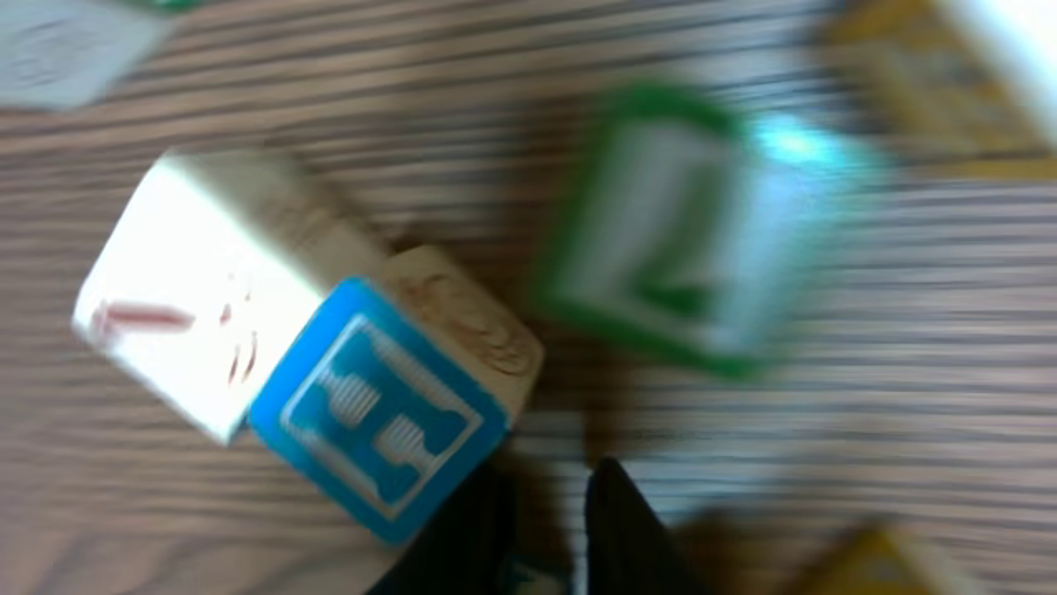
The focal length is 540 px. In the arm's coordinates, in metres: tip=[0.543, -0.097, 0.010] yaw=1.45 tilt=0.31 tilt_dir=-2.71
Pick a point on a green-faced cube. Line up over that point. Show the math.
Green-faced cube: pixel (714, 197)
Spot straight below the gripper: (535, 456)
Offset right in the picture ≈ 0.030 m
Offset up in the picture ≈ 0.050 m
Picture right, in the arm's axes = (cos(yaw), sin(yaw)) = (cos(1.45), sin(1.45)) = (0.121, 0.993)
Picture up, in the arm's axes = (-sin(yaw), cos(yaw)) = (-0.993, 0.121)
Move = offset right × picture right + offset up × picture up = 0.030 × (0.121, 0.993) + 0.050 × (-0.993, 0.121) = (-0.046, 0.036) m
Target = tip + move = (0.543, -0.097) + (-0.046, 0.036) = (0.497, -0.061) m
Distance to move = √((-0.046)² + 0.036²) = 0.058 m
Lined up to begin with (within 0.02 m)? 0.058 ≥ 0.02, so no
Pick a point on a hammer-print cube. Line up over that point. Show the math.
Hammer-print cube: pixel (375, 415)
Spot straight below the gripper: (535, 456)
Offset right in the picture ≈ -0.019 m
Offset up in the picture ≈ 0.019 m
Picture right, in the arm's axes = (cos(yaw), sin(yaw)) = (cos(1.45), sin(1.45)) = (0.121, 0.993)
Picture up, in the arm's axes = (-sin(yaw), cos(yaw)) = (-0.993, 0.121)
Move = offset right × picture right + offset up × picture up = -0.019 × (0.121, 0.993) + 0.019 × (-0.993, 0.121) = (-0.021, -0.017) m
Target = tip + move = (0.543, -0.097) + (-0.021, -0.017) = (0.522, -0.114) m
Distance to move = √((-0.021)² + (-0.017)²) = 0.027 m
Lined up to begin with (within 0.02 m)? 0.027 ≥ 0.02, so no
